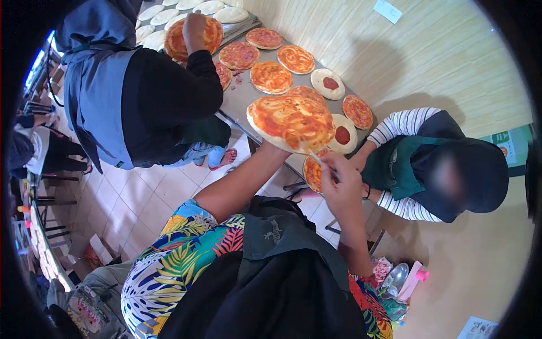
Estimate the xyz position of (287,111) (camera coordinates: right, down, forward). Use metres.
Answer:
(0.028, -0.149, 0.366)

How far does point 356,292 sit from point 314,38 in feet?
3.34

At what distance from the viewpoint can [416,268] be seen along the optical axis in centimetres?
74.1

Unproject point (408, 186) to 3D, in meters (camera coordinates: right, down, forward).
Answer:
(0.480, 0.028, 0.487)

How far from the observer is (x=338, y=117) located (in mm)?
757

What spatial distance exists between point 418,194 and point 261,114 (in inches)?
23.63

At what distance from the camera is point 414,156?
42.6 cm

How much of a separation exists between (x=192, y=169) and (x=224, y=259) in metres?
1.27

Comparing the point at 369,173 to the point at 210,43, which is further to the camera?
the point at 369,173

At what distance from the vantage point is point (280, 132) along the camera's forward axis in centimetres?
31.7

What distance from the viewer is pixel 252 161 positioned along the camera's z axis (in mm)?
349

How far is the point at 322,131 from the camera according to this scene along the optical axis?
34.6cm

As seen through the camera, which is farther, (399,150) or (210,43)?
(399,150)

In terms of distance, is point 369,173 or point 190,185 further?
point 190,185

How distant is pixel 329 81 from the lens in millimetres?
769

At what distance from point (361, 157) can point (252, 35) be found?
0.85 metres

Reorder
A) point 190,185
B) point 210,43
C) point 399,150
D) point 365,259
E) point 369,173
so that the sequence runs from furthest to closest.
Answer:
point 190,185, point 369,173, point 399,150, point 210,43, point 365,259

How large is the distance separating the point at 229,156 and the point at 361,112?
985mm

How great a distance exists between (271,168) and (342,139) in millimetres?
555

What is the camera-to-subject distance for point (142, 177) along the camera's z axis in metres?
1.18

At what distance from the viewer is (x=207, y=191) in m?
0.34

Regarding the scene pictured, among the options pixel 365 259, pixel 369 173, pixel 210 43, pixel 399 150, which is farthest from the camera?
pixel 369 173

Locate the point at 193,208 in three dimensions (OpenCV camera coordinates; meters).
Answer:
(-0.158, 0.059, 0.310)
